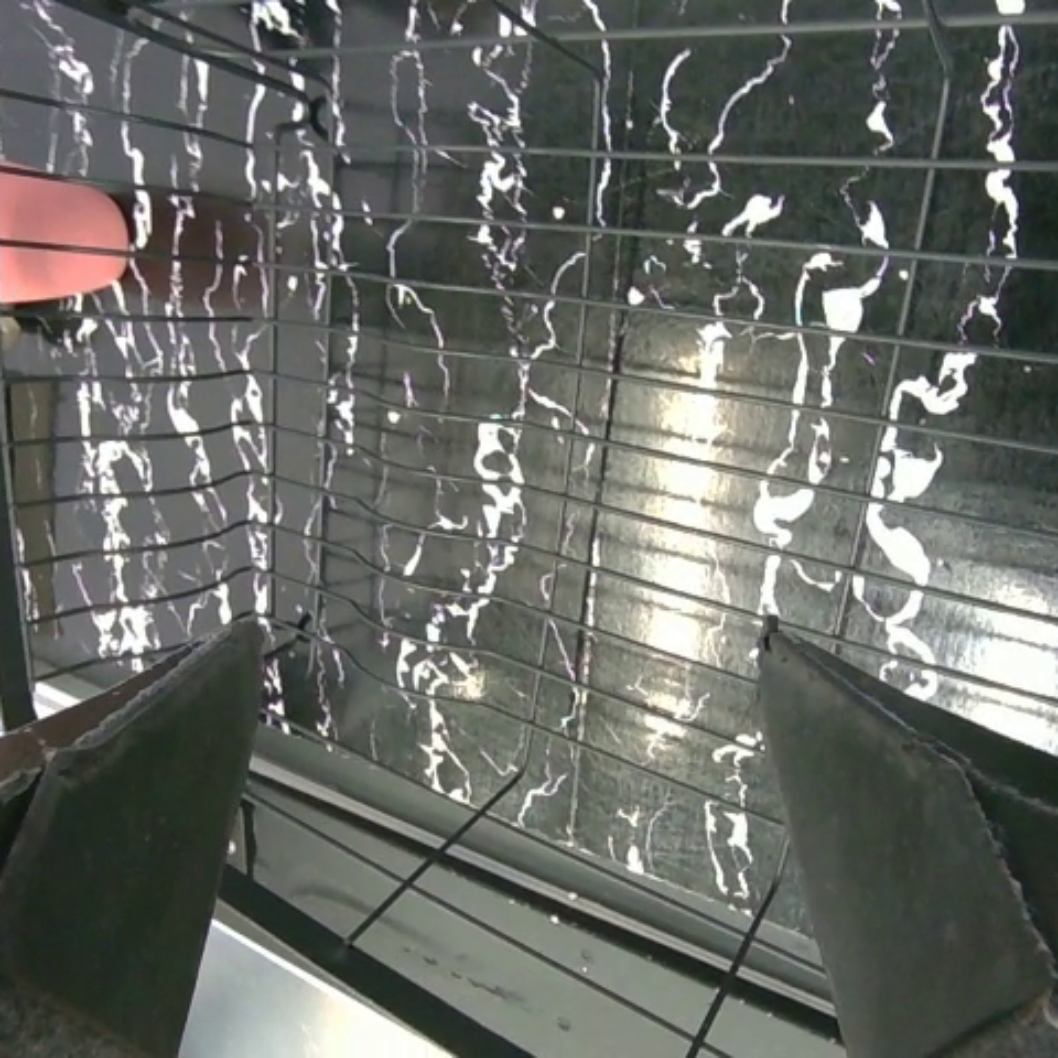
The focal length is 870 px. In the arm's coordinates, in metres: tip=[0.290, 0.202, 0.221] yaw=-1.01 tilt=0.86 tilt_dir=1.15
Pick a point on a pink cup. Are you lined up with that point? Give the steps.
Pink cup: pixel (31, 208)
Spot straight below the gripper: (814, 498)
Offset right in the picture ≈ -0.378 m
Offset up in the picture ≈ 0.135 m
Picture right, in the arm's axes = (cos(yaw), sin(yaw)) = (cos(-1.01), sin(-1.01)) = (0.532, -0.847)
Picture up, in the arm's axes = (-sin(yaw), cos(yaw)) = (0.847, 0.532)
Move = offset right × picture right + offset up × picture up = -0.378 × (0.532, -0.847) + 0.135 × (0.847, 0.532) = (-0.087, 0.392) m
New position = tip + move = (0.290, 0.202) + (-0.087, 0.392) = (0.203, 0.594) m
Length of the move = √((-0.087)² + 0.392²) = 0.402 m
Lined up (within 0.02 m)? 0.402 ≥ 0.02, so no
